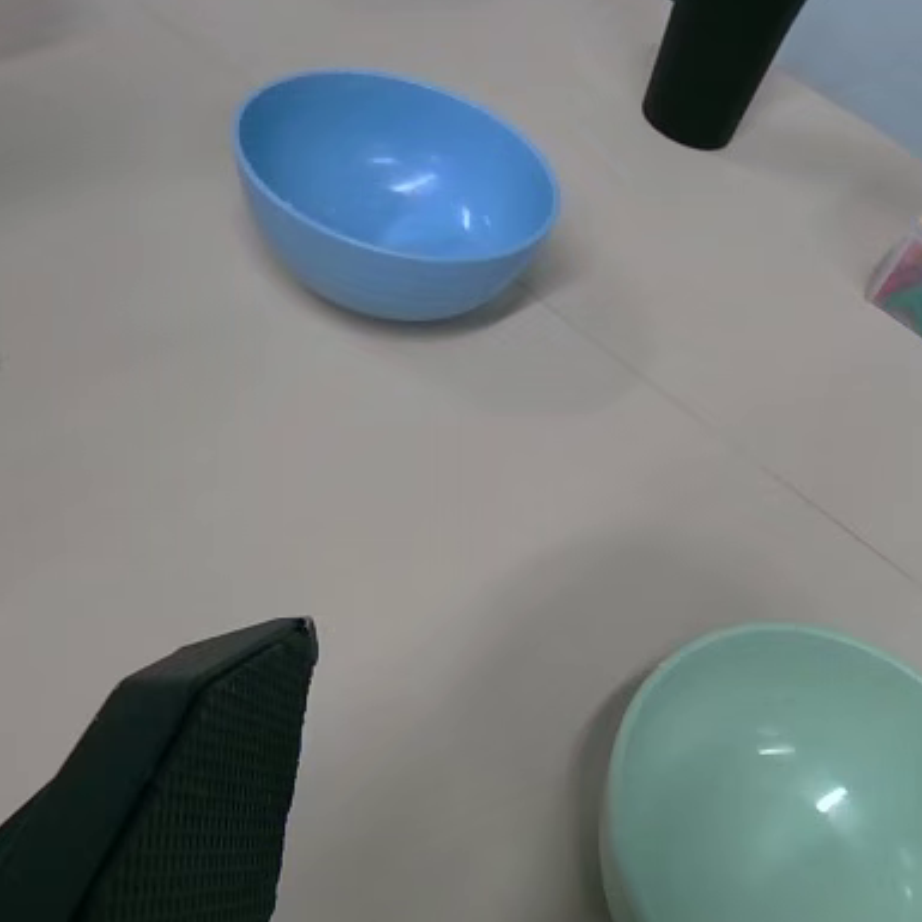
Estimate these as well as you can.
Width of the blue bowl at column 398, row 195 please. In mm, please.
Answer: 125
What's the z-distance of the blue bowl at column 398, row 195 from the camera in mm?
Answer: 430
